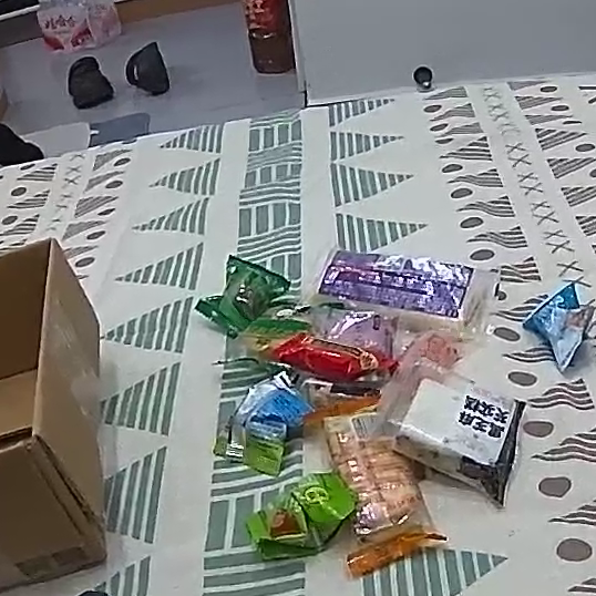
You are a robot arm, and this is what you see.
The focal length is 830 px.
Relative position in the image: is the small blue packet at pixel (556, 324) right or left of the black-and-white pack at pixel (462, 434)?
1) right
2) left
1
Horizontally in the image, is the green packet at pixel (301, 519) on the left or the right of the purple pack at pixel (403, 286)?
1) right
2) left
2
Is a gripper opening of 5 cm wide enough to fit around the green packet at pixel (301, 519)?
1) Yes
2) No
1
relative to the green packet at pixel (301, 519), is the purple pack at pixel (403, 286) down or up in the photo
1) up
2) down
1
